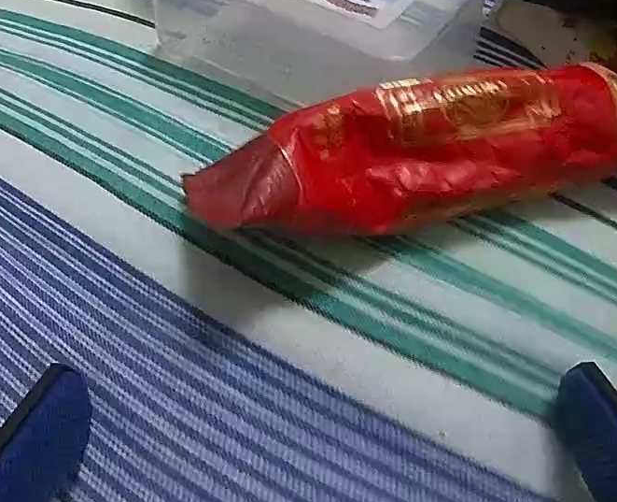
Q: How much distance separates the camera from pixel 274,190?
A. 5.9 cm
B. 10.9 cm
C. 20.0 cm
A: B.
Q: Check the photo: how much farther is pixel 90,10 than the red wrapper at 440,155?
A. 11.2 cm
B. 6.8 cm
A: B.
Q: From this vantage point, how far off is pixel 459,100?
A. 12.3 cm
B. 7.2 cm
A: A.
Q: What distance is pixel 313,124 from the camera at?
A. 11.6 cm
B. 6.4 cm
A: A.
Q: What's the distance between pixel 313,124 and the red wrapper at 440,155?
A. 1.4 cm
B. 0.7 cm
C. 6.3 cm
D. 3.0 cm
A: D.
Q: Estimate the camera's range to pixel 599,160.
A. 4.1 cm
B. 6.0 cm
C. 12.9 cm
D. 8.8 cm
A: C.
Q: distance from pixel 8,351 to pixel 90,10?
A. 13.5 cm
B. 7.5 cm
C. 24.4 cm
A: A.
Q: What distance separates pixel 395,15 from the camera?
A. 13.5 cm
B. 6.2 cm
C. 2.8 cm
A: A.
